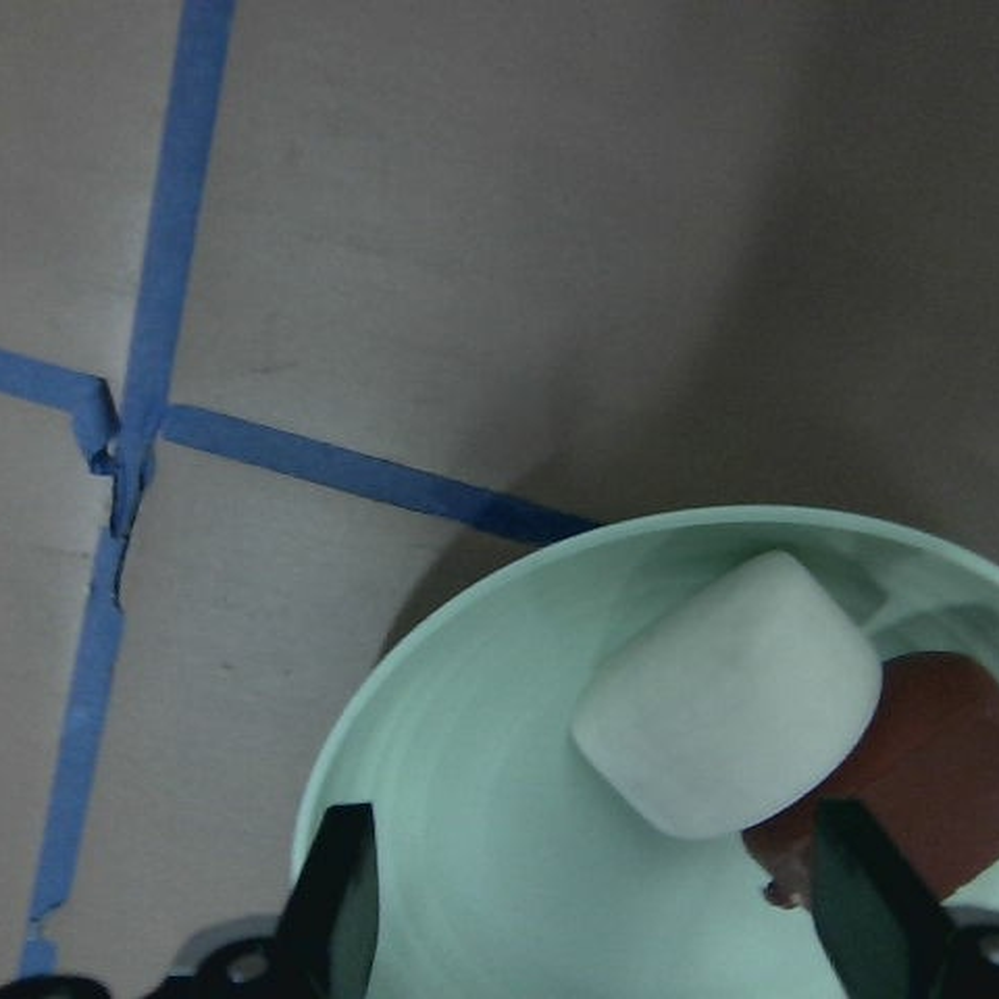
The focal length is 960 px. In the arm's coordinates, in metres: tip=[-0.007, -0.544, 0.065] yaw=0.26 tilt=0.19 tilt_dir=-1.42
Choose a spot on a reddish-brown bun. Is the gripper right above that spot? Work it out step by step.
Reddish-brown bun: pixel (958, 777)
Where the gripper would land: (577, 690)
Error right in the picture ≈ 0.075 m
Error up in the picture ≈ -0.010 m
Picture right, in the arm's axes = (cos(yaw), sin(yaw)) = (cos(0.26), sin(0.26)) = (0.966, 0.257)
Picture up, in the arm's axes = (-sin(yaw), cos(yaw)) = (-0.257, 0.966)
Move = error right × picture right + error up × picture up = 0.075 × (0.966, 0.257) + (-0.010) × (-0.257, 0.966) = (0.075, 0.010) m
Target = tip + move = (-0.007, -0.544) + (0.075, 0.010) = (0.068, -0.534) m
Distance to move = √(0.075² + 0.010²) = 0.076 m
Lined up (within 0.02 m)? 0.076 ≥ 0.02, so no
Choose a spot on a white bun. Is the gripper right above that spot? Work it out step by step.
White bun: pixel (729, 692)
Where the gripper would land: (577, 690)
Error right in the picture ≈ 0.030 m
Error up in the picture ≈ 0.009 m
Picture right, in the arm's axes = (cos(yaw), sin(yaw)) = (cos(0.26), sin(0.26)) = (0.966, 0.257)
Picture up, in the arm's axes = (-sin(yaw), cos(yaw)) = (-0.257, 0.966)
Move = error right × picture right + error up × picture up = 0.030 × (0.966, 0.257) + 0.009 × (-0.257, 0.966) = (0.027, 0.016) m
Target = tip + move = (-0.007, -0.544) + (0.027, 0.016) = (0.020, -0.528) m
Distance to move = √(0.027² + 0.016²) = 0.031 m
Lined up (within 0.02 m)? 0.031 ≥ 0.02, so no
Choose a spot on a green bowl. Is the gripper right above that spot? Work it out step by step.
Green bowl: pixel (436, 812)
Where the gripper would land: (577, 690)
Error right in the picture ≈ -0.035 m
Error up in the picture ≈ -0.040 m
Picture right, in the arm's axes = (cos(yaw), sin(yaw)) = (cos(0.26), sin(0.26)) = (0.966, 0.257)
Picture up, in the arm's axes = (-sin(yaw), cos(yaw)) = (-0.257, 0.966)
Move = error right × picture right + error up × picture up = -0.035 × (0.966, 0.257) + (-0.040) × (-0.257, 0.966) = (-0.024, -0.048) m
Target = tip + move = (-0.007, -0.544) + (-0.024, -0.048) = (-0.031, -0.592) m
Distance to move = √((-0.024)² + (-0.048)²) = 0.054 m
Lined up (within 0.02 m)? 0.054 ≥ 0.02, so no
